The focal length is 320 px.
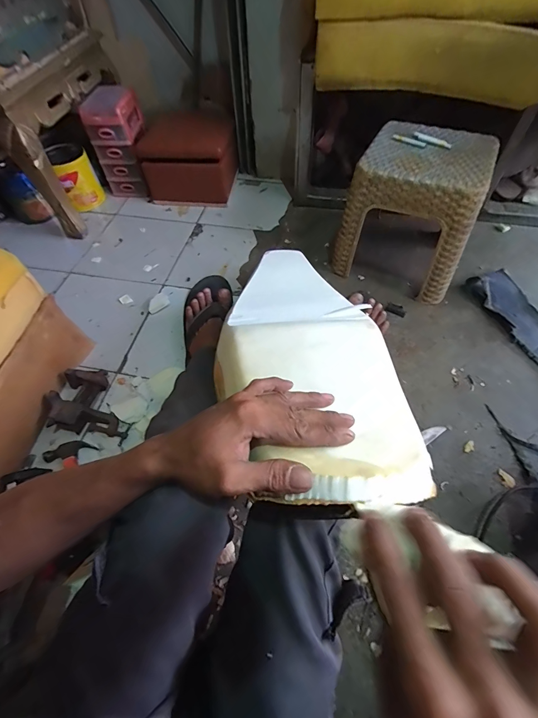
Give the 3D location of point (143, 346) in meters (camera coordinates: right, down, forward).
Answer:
(-0.311, -0.031, 0.796)

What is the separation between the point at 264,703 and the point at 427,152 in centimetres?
97.0

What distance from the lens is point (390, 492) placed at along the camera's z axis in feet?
0.804

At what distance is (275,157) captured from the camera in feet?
3.858

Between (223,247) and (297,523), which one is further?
(223,247)

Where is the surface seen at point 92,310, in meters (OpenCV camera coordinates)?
(-0.469, -0.128, 0.853)

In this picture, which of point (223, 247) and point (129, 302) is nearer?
point (129, 302)

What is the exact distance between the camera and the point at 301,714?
0.290m

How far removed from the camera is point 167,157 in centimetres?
100.0

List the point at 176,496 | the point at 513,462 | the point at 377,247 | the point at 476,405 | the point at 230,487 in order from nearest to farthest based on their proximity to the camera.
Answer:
1. the point at 230,487
2. the point at 176,496
3. the point at 513,462
4. the point at 476,405
5. the point at 377,247

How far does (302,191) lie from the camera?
3.626ft

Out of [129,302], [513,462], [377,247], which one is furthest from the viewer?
[377,247]

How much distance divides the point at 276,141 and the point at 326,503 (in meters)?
1.242

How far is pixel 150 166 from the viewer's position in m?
1.017

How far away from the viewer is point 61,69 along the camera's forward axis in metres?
0.862

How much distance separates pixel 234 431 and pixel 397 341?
0.649m

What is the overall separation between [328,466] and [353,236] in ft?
2.389

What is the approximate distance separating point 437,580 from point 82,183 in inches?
51.06

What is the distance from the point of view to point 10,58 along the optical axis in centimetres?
79.0

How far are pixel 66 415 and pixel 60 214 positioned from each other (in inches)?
26.10

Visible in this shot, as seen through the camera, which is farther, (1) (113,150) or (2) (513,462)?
(1) (113,150)

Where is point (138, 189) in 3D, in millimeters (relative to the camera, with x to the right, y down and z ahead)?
(-451, -588, 1111)

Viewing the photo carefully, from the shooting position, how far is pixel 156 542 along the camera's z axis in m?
0.281
